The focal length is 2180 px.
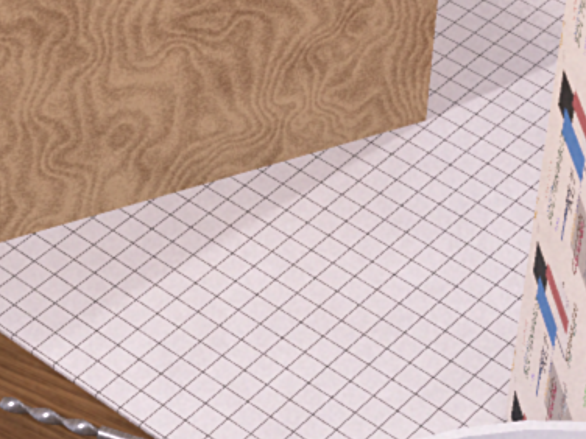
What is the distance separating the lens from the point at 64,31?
28.25 inches

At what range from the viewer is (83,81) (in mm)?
736

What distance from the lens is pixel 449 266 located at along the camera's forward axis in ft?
2.517

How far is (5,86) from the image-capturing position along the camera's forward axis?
72.2cm
